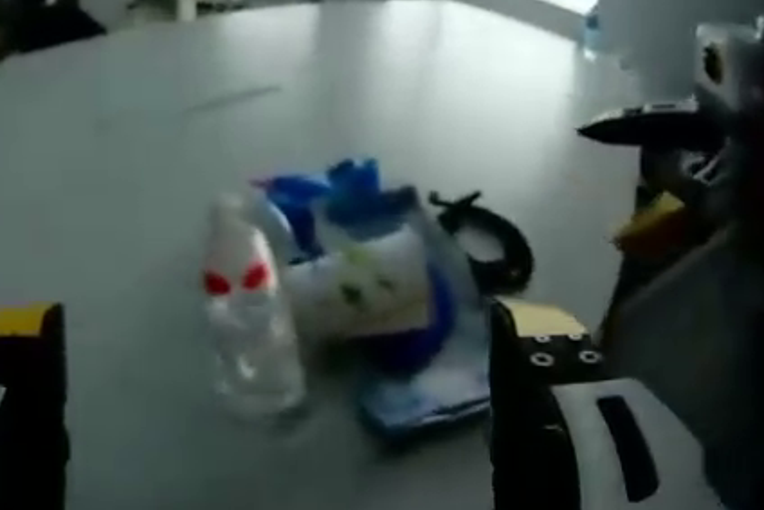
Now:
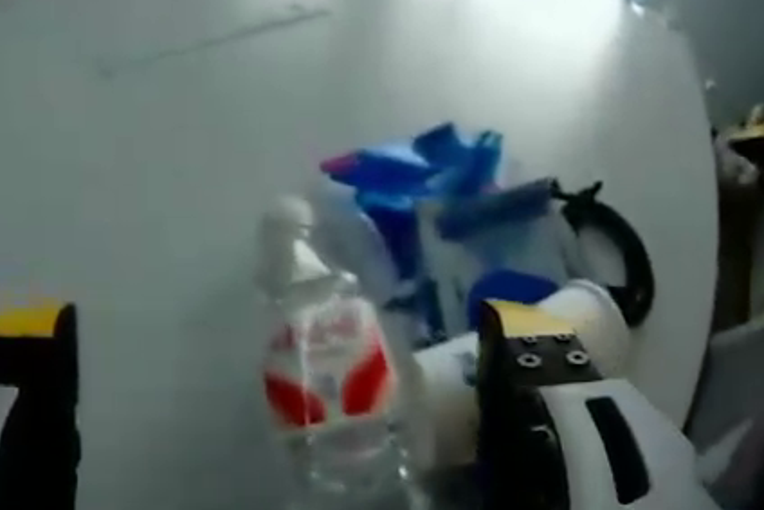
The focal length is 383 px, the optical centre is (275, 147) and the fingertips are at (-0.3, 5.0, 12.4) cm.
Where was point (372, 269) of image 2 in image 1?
[282, 247]
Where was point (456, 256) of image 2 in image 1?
[341, 238]
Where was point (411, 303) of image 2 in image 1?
[303, 259]
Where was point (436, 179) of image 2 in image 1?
[333, 192]
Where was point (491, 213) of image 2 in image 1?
[367, 210]
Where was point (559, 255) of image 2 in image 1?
[422, 235]
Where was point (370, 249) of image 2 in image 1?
[281, 233]
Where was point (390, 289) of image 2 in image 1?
[292, 256]
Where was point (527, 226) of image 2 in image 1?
[396, 218]
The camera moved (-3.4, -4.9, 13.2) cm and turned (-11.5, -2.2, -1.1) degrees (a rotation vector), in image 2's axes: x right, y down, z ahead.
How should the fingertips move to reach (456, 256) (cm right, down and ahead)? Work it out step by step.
In image 1: (341, 238)
Lens distortion: too large to triangulate
Depth by eye ~ 18.8 cm
Right of the camera ~ 10.0 cm
Down from the camera ~ 6.0 cm
From the fingertips = (right, down, depth) - fingertips = (10.0, 6.0, 18.8) - (-0.3, 5.0, 12.4) = (10.3, 1.0, 6.4) cm
Between the fingers? no
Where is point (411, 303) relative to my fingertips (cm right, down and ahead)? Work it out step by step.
In image 1: (303, 259)
Lens distortion: too large to triangulate
Depth by eye ~ 18.0 cm
Right of the camera ~ 7.1 cm
Down from the camera ~ 8.2 cm
From the fingertips = (right, down, depth) - fingertips = (7.1, 8.2, 18.0) - (-0.3, 5.0, 12.4) = (7.4, 3.2, 5.6) cm
Between the fingers? no
